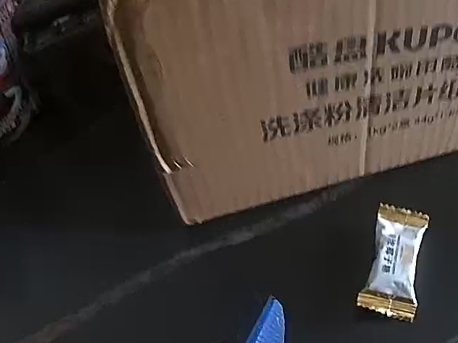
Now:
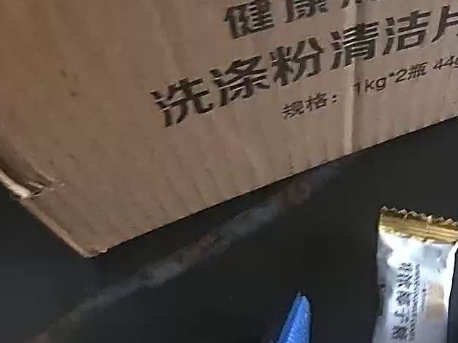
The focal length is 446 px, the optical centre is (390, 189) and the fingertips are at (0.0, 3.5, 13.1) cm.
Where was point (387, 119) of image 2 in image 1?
[386, 154]
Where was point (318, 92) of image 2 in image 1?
[347, 132]
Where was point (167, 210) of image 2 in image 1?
[248, 199]
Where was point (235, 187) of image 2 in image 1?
[292, 189]
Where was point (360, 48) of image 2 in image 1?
[371, 108]
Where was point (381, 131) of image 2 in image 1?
[382, 162]
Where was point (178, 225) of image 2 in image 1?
[253, 210]
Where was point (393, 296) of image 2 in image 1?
[383, 249]
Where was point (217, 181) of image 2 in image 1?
[282, 183]
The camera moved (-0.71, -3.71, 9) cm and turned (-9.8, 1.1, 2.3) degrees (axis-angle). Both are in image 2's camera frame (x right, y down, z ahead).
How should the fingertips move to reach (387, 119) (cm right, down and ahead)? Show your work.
Match in image 1: (386, 154)
Lens distortion: small
Corrected for the turn = (386, 154) rotated by (9.8, -1.1, -2.3) degrees = (374, 76)
Shift in y = 76 − 119 = -43 px
Pixels from centre = 76 − 189 = -113 px
Depth = (focal length × move down − pixels from centre × move ahead) / shift = (446 × (-3.71) − (-113) × 9) / (-43) = (-1654.66 − (-1017)) / (-43) = -637.66 / (-43) = 14.8 cm
Right of the camera = (x − centre x) × depth / focal length = (387 − 390) × 14.8 / 446 = -0.1 cm
Down from the camera = (y − centre y) × depth / focal length = (119 − 189) × 14.8 / 446 = -2.3 cm
Offset = (right, down, depth) − fingertips = (-0.1, -2.3, 14.8) − (0.0, 3.5, 13.1) = (-0.1, -5.8, 1.7) cm
Is that point where the fingertips would close? no
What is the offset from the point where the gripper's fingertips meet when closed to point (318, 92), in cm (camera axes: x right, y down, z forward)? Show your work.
Match in image 1: (347, 132)
Lens distortion: small
Corrected for the turn = (347, 132) rotated by (9.8, -1.1, -2.3) degrees = (333, 54)
Shift in y = 54 − 92 = -38 px
Pixels from centre = 54 − 189 = -135 px
Depth = (focal length × move down − pixels from centre × move ahead) / shift = (446 × (-3.71) − (-135) × 9) / (-38) = (-1654.66 − (-1215)) / (-38) = -439.66 / (-38) = 11.6 cm
Right of the camera = (x − centre x) × depth / focal length = (318 − 390) × 11.6 / 446 = -1.9 cm
Down from the camera = (y − centre y) × depth / focal length = (92 − 189) × 11.6 / 446 = -2.5 cm
Offset = (right, down, depth) − fingertips = (-1.9, -2.5, 11.6) − (0.0, 3.5, 13.1) = (-1.9, -6.0, -1.5) cm
Is that point where the fingertips would close? no
